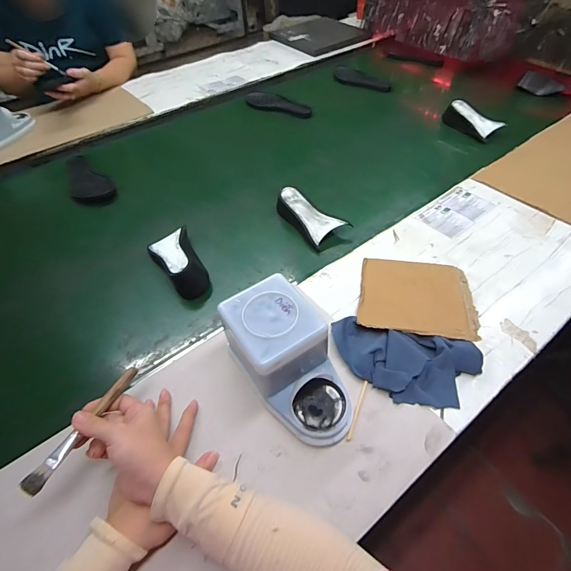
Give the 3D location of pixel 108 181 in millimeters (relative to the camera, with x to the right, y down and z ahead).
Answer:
(-399, -234, 778)

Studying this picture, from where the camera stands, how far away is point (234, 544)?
303 millimetres

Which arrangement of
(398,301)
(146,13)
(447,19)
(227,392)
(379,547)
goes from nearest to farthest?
(227,392) → (398,301) → (379,547) → (447,19) → (146,13)

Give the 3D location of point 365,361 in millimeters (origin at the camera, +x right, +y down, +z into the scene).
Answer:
(106, 101, 459)

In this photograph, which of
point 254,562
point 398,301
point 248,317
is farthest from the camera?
point 398,301

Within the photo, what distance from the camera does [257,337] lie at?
386 millimetres

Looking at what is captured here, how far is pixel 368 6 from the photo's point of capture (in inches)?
51.88

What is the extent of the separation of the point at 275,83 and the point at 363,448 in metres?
1.155

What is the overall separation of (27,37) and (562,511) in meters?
2.410

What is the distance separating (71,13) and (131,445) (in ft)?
4.713

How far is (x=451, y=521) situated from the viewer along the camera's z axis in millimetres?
979

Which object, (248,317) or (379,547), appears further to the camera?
(379,547)

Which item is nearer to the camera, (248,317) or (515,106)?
(248,317)

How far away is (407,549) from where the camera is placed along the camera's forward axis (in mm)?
979

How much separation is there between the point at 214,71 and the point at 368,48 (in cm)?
60.3

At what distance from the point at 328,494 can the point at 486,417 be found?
3.324 ft

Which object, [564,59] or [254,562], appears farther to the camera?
[564,59]

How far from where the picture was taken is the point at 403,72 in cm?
127.6

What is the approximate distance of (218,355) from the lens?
50.1cm

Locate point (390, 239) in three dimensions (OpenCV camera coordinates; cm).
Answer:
(19.1, -8.3, 62.8)

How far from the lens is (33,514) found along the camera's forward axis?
37.3 centimetres

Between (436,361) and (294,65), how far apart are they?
3.936 ft

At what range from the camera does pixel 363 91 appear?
117.3 cm
